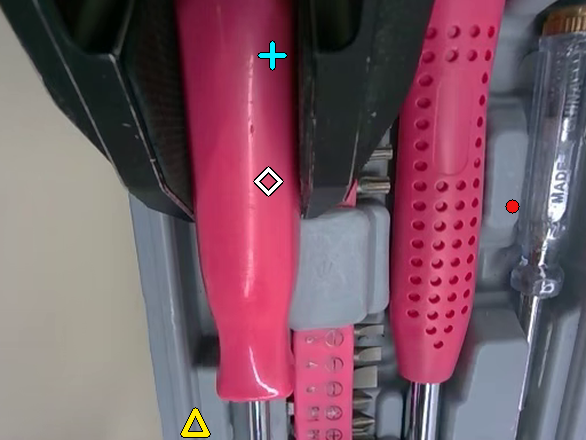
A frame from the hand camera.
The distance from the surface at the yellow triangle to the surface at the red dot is 10.1 centimeters.
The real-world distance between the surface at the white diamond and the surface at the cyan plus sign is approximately 2.0 centimeters.
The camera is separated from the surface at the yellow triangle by 12.2 centimeters.
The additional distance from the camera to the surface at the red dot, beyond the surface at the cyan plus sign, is 4.1 centimeters.
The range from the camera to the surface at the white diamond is 7.9 centimeters.
